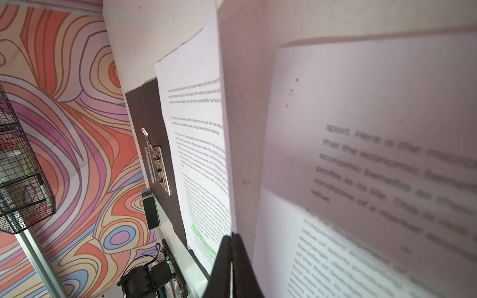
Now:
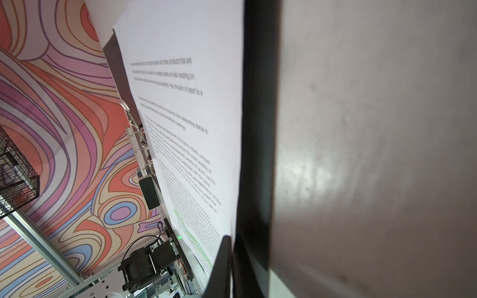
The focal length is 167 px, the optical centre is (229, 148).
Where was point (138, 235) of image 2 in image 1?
[134, 262]
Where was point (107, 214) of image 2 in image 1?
[107, 238]
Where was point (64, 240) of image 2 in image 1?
[63, 264]
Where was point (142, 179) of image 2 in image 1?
[146, 199]
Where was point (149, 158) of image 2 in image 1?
[158, 171]
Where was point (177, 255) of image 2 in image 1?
[173, 273]
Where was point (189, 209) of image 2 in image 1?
[187, 200]
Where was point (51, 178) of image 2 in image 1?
[63, 199]
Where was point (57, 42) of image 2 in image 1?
[89, 88]
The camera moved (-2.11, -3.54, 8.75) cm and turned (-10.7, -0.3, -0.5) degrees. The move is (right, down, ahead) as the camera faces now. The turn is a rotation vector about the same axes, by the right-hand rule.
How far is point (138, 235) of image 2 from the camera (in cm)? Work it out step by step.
Match in image 1: (134, 262)
Lens distortion: small, but non-square pixels can throw off triangulation
Estimated depth ≈ 79.2 cm
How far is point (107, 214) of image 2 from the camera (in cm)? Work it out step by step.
Match in image 1: (107, 238)
Lens distortion: small, but non-square pixels can throw off triangulation
Estimated depth ≈ 67.6 cm
